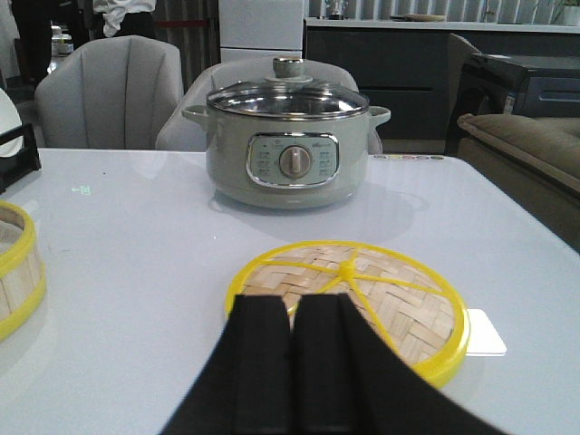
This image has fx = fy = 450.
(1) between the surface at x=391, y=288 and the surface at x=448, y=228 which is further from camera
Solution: surface at x=448, y=228
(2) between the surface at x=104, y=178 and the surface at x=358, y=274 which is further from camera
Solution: surface at x=104, y=178
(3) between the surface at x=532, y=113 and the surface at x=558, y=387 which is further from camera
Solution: surface at x=532, y=113
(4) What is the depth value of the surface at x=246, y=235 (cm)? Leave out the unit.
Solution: 56.4
